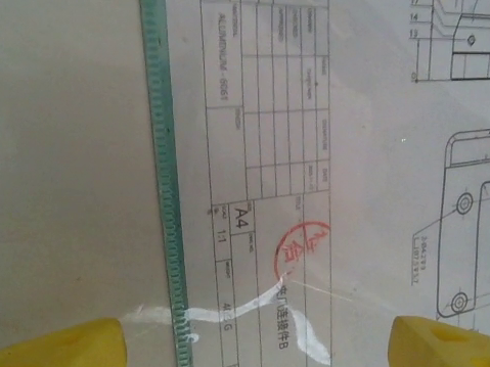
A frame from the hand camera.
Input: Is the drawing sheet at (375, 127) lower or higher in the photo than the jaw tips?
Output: higher
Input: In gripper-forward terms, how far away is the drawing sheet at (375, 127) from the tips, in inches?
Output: 2.2 in
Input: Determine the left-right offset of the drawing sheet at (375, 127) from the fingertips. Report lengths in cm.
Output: right by 3.8 cm
